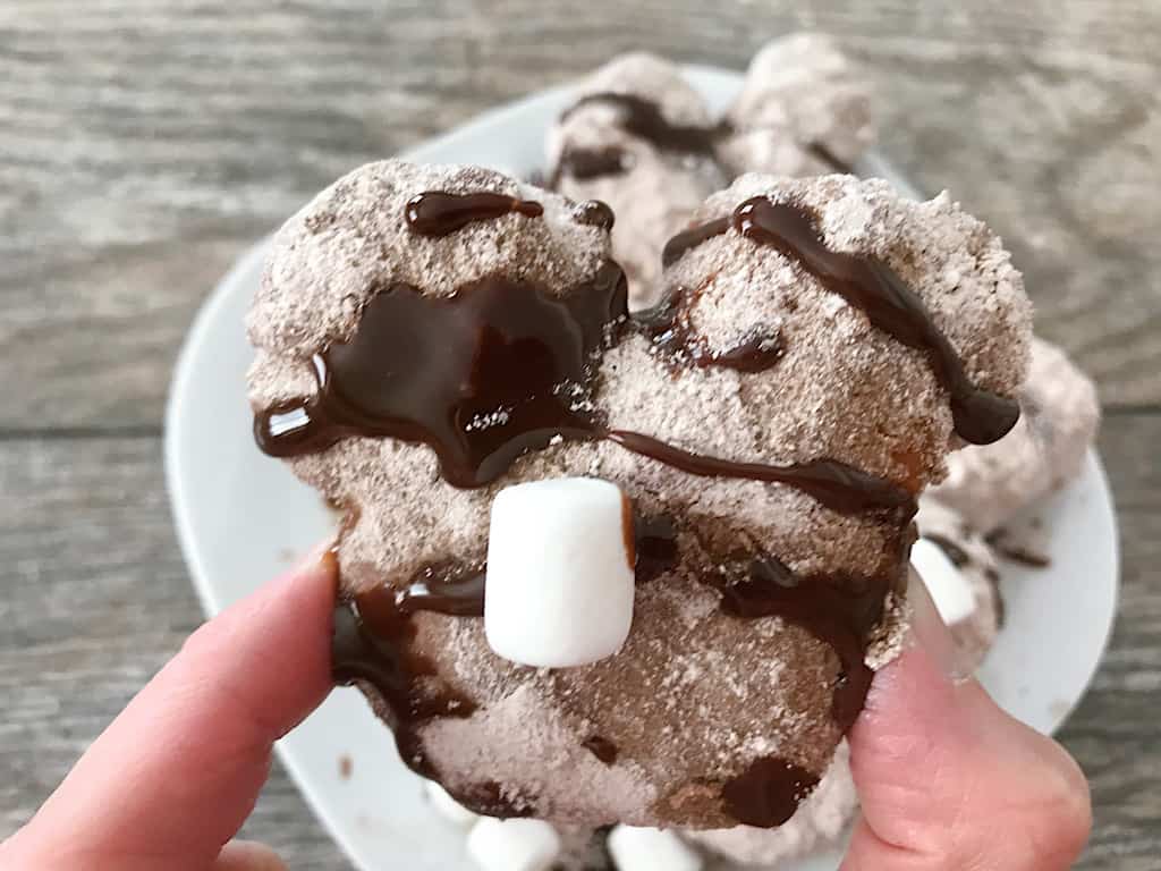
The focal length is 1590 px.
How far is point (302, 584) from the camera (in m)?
0.153
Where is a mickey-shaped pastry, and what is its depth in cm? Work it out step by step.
Position in the image: (661, 416)
Edge pixels: (272, 450), (1009, 428)
Span in the image = √((1009 − 272)² + (450 − 428)²) = 737 px
Physical span ≈ 6.7 cm
Distance from the camera = focal length × physical span / span in the image = 1590 × 6.7 / 737 = 14.5 cm
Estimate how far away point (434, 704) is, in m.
0.152
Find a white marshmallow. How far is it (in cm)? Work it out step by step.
Position in the image: (559, 573)
Edge pixels: (549, 666), (568, 478)
Span in the image = √((568 − 549)² + (666 − 478)²) = 189 px
Physical span ≈ 1.6 cm
Distance from the camera = focal length × physical span / span in the image = 1590 × 1.6 / 189 = 13.5 cm
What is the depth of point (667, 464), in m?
0.141
